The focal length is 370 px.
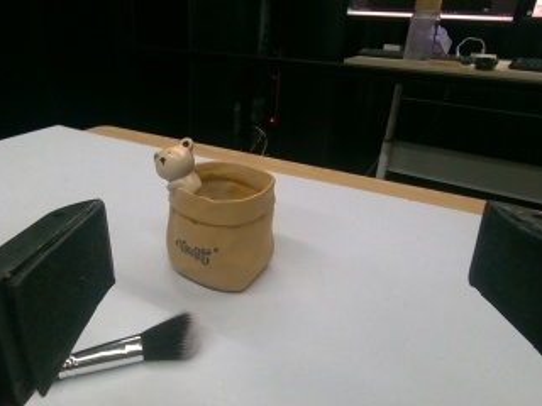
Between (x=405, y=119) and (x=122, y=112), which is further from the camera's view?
(x=405, y=119)

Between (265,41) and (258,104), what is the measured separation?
0.331 metres

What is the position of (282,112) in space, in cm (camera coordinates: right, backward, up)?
(5.5, -190.4, 46.8)

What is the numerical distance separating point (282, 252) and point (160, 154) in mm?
137

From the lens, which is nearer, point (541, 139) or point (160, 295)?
point (160, 295)

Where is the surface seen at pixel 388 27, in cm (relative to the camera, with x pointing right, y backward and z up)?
(51.9, -163.6, 77.6)

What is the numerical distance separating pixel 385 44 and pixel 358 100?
0.285 metres

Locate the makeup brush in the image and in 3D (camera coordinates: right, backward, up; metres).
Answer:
(129, 345), at (-0.084, -0.214, -0.085)

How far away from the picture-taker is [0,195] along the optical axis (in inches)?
15.65

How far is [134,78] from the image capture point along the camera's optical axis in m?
1.463

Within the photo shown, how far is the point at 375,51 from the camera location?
1416 millimetres

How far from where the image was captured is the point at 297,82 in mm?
1702

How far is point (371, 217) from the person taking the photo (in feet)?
1.273

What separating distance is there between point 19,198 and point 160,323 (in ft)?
0.922

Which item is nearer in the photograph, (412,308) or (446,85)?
(412,308)

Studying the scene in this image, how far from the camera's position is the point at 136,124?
1561 millimetres

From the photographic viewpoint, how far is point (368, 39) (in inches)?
66.19

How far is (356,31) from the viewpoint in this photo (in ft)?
5.358
